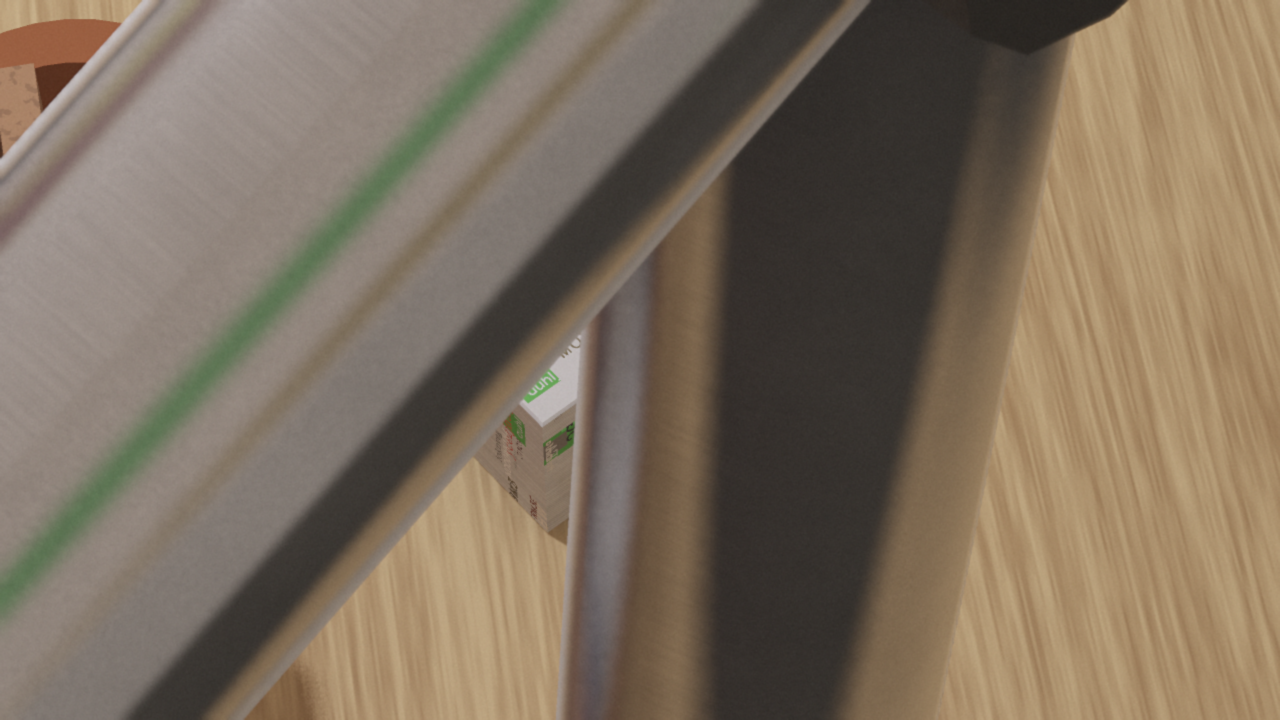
Please report the distance between the lens and point (558, 423).
[a] 125.6 centimeters
[b] 41.5 centimeters
[c] 23.8 centimeters
[d] 72.2 centimeters
Answer: [a] 125.6 centimeters
State how much farther from the camera point (702, 213) is than point (361, 160).
[a] 16.4 centimeters
[b] 11.5 centimeters
Answer: [b] 11.5 centimeters
Checking: how far is point (558, 423) from point (702, 213)?
[a] 60.1 centimeters
[b] 41.3 centimeters
Answer: [a] 60.1 centimeters
From this vantage point, how far off is point (1189, 190)?
[a] 93.1 centimeters
[b] 137.1 centimeters
Answer: [b] 137.1 centimeters
Depth check: which is nearer the camera, point (129, 4) or point (533, 272)?
[a] point (533, 272)
[b] point (129, 4)
Answer: [a] point (533, 272)
Checking: how far is point (361, 160) from point (129, 4)?
[a] 62.4 centimeters
[b] 43.8 centimeters
[c] 30.8 centimeters
[d] 88.9 centimeters
Answer: [d] 88.9 centimeters
what depth is point (60, 338) at
[a] 54.0 centimeters
[b] 302.2 centimeters
[c] 170.2 centimeters
[d] 95.9 centimeters
Answer: [a] 54.0 centimeters
